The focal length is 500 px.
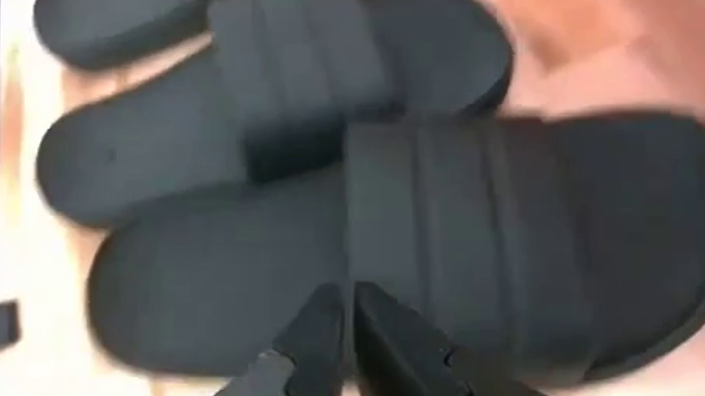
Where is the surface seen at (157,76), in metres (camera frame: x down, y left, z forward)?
(-0.066, 0.105, 0.263)

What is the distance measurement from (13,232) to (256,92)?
0.622 ft

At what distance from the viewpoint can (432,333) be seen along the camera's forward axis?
0.08 meters

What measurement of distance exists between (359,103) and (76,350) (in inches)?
7.34

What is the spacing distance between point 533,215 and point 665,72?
0.380ft

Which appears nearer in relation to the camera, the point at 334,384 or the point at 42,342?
the point at 334,384

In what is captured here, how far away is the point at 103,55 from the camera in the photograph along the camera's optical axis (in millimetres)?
283

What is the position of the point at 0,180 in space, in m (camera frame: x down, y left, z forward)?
(-0.011, 0.225, 0.297)

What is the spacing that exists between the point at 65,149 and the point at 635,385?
0.27m

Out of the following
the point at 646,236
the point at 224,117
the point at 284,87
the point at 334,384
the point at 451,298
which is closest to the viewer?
the point at 334,384

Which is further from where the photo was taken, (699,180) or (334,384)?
(699,180)

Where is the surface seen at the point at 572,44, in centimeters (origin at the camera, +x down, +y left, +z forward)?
(-6.9, -9.8, 23.9)

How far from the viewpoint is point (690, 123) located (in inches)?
7.35

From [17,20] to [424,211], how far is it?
36.9cm

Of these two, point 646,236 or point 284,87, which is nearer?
point 646,236

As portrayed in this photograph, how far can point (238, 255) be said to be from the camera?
0.689ft

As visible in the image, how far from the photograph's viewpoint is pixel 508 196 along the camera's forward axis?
0.16m

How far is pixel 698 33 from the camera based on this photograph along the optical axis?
0.744 feet

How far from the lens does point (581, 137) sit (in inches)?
7.48

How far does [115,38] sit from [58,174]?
0.09 metres

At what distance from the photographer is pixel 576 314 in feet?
0.48

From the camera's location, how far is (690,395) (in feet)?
0.59

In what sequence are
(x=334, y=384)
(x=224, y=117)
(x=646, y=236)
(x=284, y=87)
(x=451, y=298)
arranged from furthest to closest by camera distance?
(x=224, y=117) → (x=284, y=87) → (x=646, y=236) → (x=451, y=298) → (x=334, y=384)
